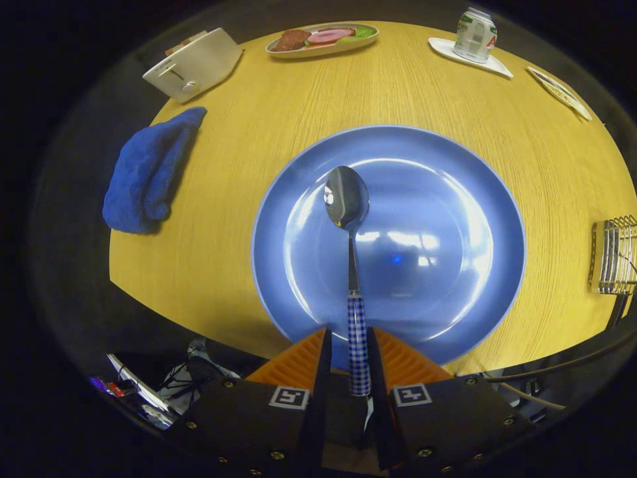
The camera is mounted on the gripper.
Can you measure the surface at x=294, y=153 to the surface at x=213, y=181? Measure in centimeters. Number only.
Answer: 10.3
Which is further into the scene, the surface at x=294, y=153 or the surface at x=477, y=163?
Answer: surface at x=294, y=153
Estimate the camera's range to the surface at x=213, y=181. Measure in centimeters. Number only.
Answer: 22.3
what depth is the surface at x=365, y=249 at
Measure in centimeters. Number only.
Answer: 16.1
